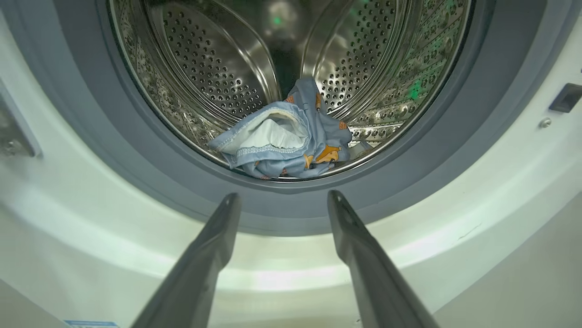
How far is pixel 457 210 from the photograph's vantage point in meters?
0.222

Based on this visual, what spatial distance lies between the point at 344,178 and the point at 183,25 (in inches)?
13.09

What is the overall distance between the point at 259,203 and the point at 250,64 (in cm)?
29.5

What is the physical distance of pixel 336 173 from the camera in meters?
0.265

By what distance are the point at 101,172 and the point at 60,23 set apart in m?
0.088

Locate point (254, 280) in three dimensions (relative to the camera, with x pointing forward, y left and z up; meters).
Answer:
(0.248, 0.039, -0.136)

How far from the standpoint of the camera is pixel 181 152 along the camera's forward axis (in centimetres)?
19.8

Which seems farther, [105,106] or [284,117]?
[284,117]

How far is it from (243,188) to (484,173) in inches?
8.86

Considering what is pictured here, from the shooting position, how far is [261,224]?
20.6cm

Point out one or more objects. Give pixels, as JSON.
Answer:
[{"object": "steel drum", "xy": [204, 68]}]

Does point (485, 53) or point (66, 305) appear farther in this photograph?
point (66, 305)

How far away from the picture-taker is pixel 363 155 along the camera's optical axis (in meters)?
0.267

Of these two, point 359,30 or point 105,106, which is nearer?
point 105,106

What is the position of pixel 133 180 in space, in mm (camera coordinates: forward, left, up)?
(153, 109, -15)

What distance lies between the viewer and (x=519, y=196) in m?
0.201

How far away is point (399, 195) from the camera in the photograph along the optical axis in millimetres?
206

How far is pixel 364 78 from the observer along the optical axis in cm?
43.3
